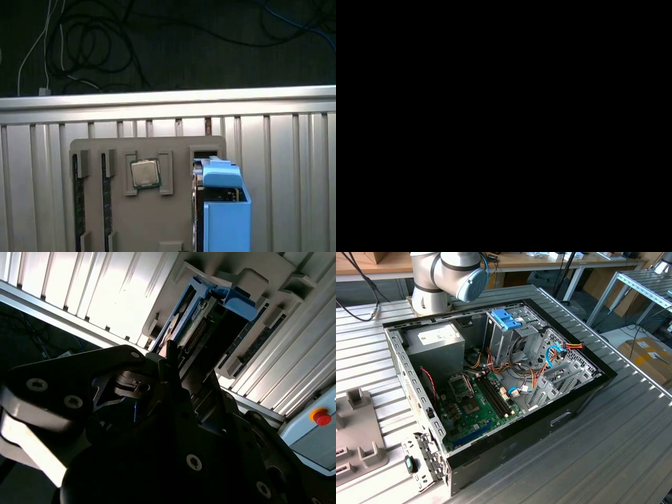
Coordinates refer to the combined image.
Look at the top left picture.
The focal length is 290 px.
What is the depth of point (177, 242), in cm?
39.0
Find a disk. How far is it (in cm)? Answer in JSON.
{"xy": [225, 216], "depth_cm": 11.4}
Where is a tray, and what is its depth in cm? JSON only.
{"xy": [158, 227], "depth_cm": 38.9}
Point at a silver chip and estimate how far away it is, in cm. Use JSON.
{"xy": [144, 174], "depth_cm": 37.4}
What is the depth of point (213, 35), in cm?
121.2
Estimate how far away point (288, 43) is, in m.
1.220
